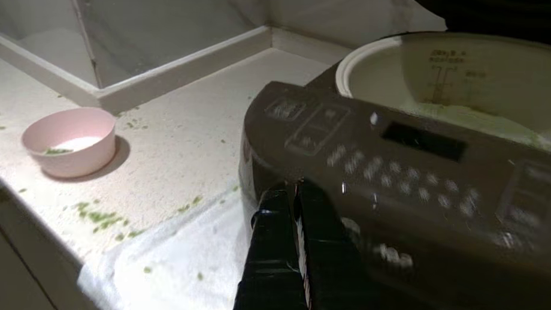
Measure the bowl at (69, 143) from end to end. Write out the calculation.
Real span ≈ 12.2 cm
Edge pixels: (28, 152), (114, 135)
Span in pixels = √((114 - 28)² + (152 - 135)²) = 88 px
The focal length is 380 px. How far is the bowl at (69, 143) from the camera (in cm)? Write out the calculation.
Depth = focal length · real span / span in pixels = 380 · 12.2 / 88 = 52.7 cm
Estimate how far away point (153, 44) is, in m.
0.635
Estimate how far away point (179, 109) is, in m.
0.636
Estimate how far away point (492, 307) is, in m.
0.168
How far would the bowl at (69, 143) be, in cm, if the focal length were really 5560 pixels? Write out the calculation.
Depth = focal length · real span / span in pixels = 5560 · 12.2 / 88 = 770.8 cm
